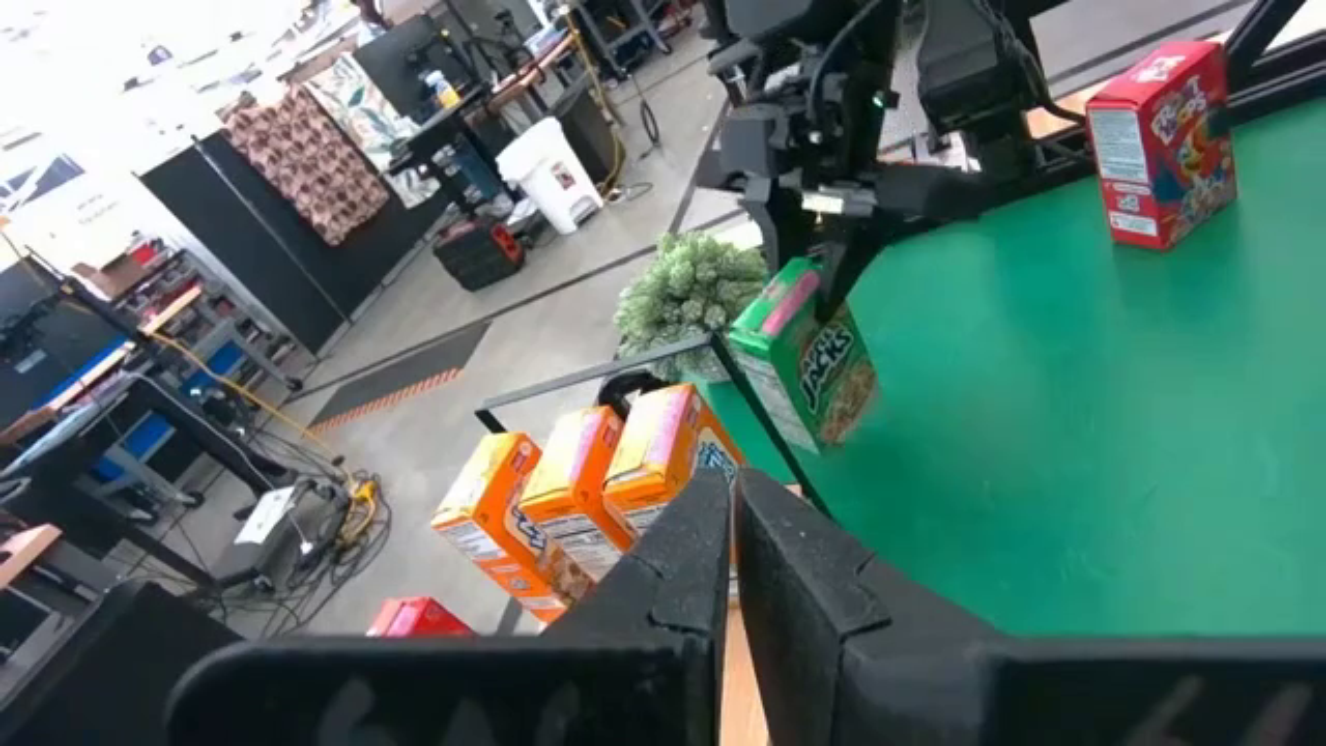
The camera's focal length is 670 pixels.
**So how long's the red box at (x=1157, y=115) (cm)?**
13.0 centimeters.

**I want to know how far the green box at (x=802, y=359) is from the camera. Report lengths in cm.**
43.4 centimeters.

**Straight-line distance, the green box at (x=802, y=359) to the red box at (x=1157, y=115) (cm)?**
27.8 centimeters.

